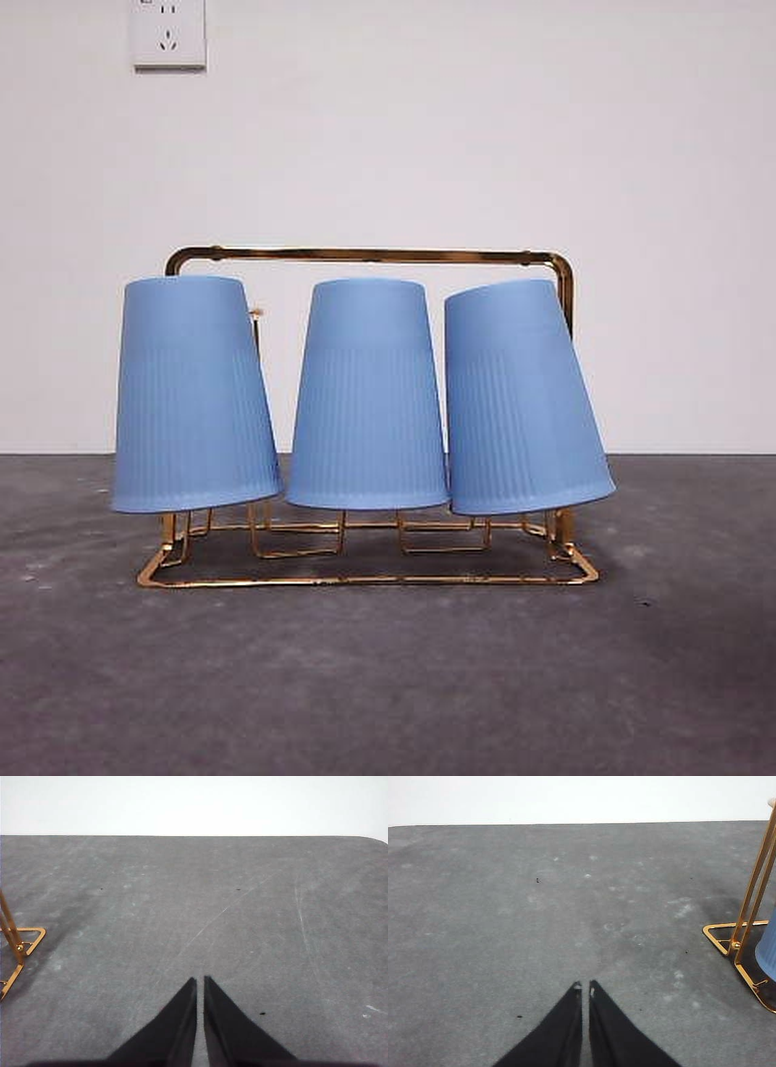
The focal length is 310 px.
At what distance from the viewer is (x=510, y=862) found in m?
0.513

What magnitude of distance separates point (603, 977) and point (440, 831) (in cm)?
51.9

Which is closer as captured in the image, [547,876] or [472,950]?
[472,950]

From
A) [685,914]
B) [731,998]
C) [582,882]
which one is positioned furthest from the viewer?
[582,882]

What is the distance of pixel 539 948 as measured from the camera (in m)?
0.328

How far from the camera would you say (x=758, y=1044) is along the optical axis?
0.237 meters

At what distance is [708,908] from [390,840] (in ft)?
1.890

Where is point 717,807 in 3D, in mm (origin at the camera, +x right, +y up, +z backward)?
(307, 261, -701)

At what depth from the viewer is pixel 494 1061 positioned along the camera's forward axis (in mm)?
224

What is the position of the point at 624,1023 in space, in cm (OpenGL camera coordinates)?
(1.2, -2.9, -8.9)

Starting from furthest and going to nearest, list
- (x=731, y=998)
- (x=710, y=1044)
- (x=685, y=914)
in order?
1. (x=685, y=914)
2. (x=731, y=998)
3. (x=710, y=1044)

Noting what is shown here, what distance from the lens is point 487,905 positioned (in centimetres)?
39.8

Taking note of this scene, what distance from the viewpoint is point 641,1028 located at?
248 mm

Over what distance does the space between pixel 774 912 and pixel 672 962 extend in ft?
0.339

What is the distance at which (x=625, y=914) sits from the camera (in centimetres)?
38.4

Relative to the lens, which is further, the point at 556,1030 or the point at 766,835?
the point at 766,835

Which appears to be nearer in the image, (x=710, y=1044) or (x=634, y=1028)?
(x=634, y=1028)

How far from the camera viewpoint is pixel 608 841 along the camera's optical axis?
1.975 feet

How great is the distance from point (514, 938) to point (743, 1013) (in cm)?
23.3

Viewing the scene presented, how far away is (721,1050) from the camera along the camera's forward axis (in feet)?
0.763

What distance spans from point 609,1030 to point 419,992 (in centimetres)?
24.7

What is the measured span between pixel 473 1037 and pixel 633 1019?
126mm

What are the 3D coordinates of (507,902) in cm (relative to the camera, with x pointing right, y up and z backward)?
(-9.7, 2.5, -40.7)
